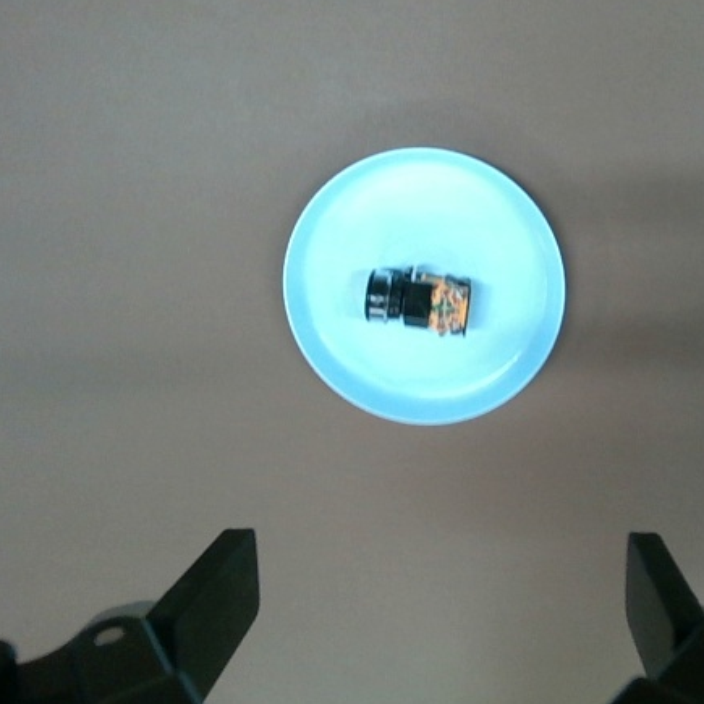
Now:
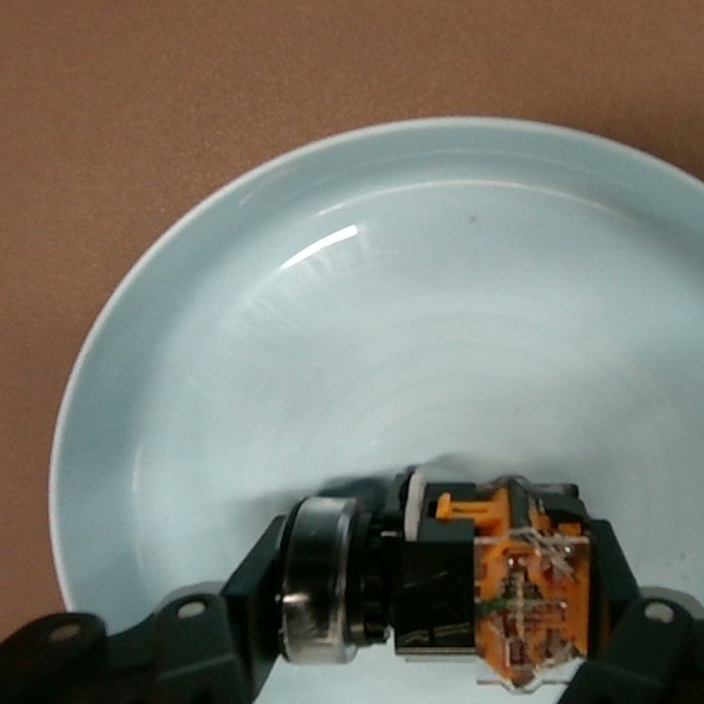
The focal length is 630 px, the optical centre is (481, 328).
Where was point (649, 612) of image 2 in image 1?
on the gripper
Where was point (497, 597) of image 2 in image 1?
[438, 305]
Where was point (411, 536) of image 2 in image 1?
[413, 281]
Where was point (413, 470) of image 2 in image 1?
[413, 267]
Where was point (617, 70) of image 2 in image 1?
[510, 143]
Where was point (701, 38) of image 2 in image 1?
[539, 139]
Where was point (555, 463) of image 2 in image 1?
[464, 275]
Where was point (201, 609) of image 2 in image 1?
on the gripper
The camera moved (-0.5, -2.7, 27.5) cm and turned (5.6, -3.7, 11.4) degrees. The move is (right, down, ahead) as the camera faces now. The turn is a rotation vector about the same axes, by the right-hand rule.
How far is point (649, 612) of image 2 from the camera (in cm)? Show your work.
Match in image 1: it moves with the camera, so can't triangulate
Depth by eye ~ 11.2 cm
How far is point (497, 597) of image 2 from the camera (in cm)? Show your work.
Match in image 1: (438, 305)
Lens distortion: small
Corrected for the turn = (438, 305) rotated by (-5.6, 3.7, -11.4) degrees = (481, 371)
Parallax in y = 371 - 597 = -226 px
Pixels from centre = 371 - 328 = 43 px
Depth = (focal length * move down - pixels from centre * move ahead) / parallax = (630 * (-2.7) - 43 * 27.5) / (-226) = (-1701 - 1182.5) / (-226) = -2883.5 / (-226) = 12.8 cm
